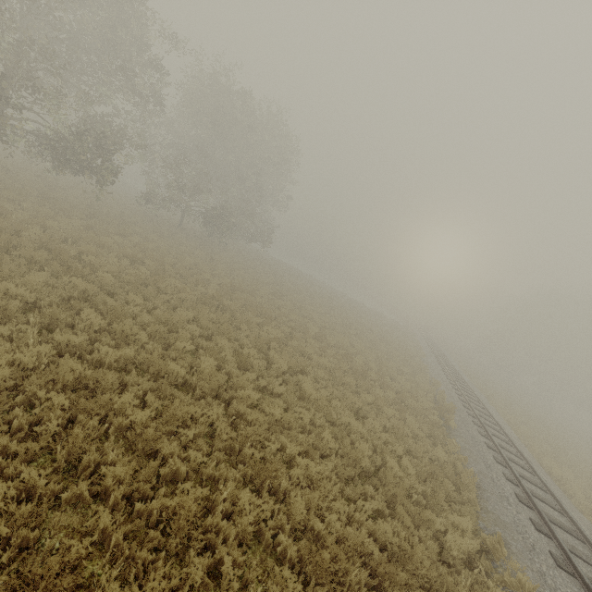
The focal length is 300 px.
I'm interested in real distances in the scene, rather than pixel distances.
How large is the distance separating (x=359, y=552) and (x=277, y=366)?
6.46 meters

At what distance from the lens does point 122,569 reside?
12.9ft

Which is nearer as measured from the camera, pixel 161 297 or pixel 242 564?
pixel 242 564

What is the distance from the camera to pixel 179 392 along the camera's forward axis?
293 inches

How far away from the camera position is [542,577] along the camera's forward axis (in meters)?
7.12

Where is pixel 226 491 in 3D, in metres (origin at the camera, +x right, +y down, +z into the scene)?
(-1.30, 3.64, 5.51)

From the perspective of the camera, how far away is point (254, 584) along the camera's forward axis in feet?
14.1

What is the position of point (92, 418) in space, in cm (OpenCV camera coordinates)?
(-393, 236, 571)

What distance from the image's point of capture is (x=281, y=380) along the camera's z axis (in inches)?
416

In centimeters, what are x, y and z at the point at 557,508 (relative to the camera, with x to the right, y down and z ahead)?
(945, 768, 1070)

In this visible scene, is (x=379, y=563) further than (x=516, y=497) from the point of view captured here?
No

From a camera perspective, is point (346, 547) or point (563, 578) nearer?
point (346, 547)

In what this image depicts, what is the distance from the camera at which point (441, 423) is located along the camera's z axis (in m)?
13.9

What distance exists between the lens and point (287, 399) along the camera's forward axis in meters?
9.68

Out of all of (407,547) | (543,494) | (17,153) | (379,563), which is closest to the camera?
(379,563)

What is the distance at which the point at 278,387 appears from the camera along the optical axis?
32.8 feet

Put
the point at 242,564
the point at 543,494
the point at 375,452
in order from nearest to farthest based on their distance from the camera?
the point at 242,564
the point at 375,452
the point at 543,494

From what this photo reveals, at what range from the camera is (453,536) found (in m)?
7.30

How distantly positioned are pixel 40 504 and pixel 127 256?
13.3 m

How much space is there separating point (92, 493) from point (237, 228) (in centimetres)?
3147

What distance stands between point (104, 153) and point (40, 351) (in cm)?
1635
